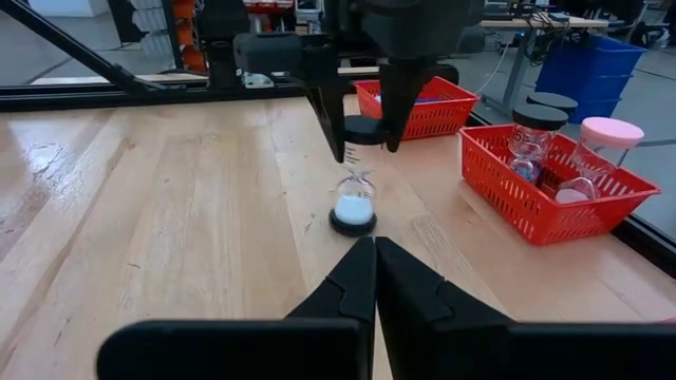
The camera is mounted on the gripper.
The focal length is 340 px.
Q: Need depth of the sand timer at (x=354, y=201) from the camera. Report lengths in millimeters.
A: 303
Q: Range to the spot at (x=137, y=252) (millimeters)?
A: 289
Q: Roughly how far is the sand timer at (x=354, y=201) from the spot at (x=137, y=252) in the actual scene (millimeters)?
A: 190
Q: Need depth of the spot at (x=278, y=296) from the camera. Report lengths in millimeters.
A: 256
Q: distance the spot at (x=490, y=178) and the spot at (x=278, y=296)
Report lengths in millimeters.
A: 234
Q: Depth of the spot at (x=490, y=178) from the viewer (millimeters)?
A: 343
